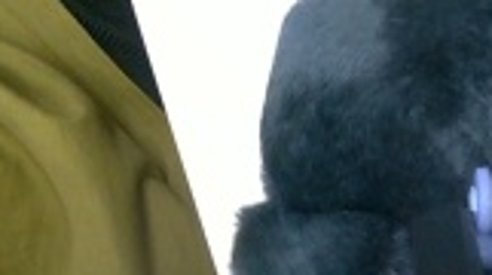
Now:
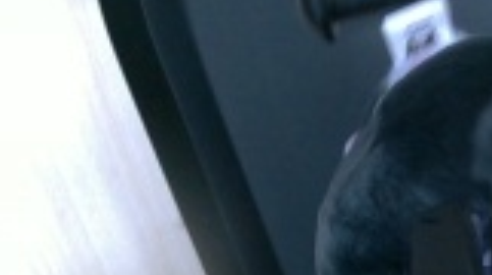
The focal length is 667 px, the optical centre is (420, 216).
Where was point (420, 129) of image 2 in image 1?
moved
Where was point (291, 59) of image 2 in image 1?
out of view
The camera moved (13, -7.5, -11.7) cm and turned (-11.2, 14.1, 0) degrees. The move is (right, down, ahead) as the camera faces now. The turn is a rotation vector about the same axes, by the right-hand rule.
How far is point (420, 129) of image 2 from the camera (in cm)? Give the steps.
Same point in image 1: it moved, so can't triangulate
Depth by eye ≈ 10.5 cm
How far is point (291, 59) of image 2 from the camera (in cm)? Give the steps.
Same point in image 1: out of view, so can't triangulate
Depth by eye ≈ 25.8 cm
